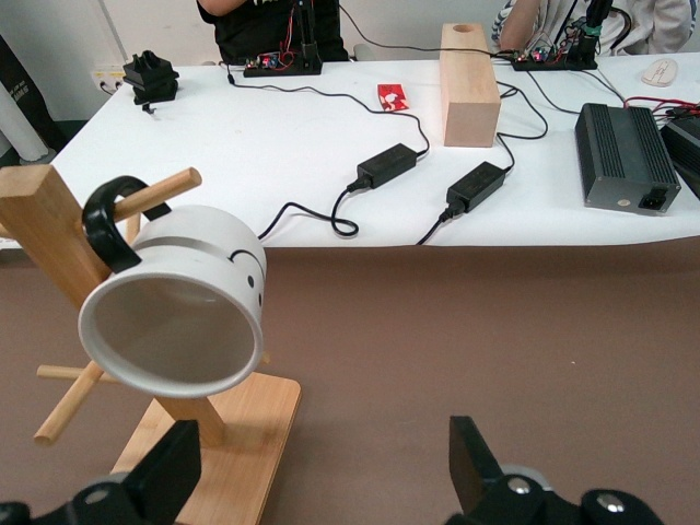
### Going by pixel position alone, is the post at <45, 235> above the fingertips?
Yep

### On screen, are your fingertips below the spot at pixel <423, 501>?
Nope

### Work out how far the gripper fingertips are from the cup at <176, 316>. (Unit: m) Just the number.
0.158

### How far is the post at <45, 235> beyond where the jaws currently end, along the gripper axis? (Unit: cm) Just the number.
5.7

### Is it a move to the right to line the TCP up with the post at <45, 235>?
Nope

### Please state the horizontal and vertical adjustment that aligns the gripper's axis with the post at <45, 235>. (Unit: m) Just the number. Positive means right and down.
(-0.147, -0.074)

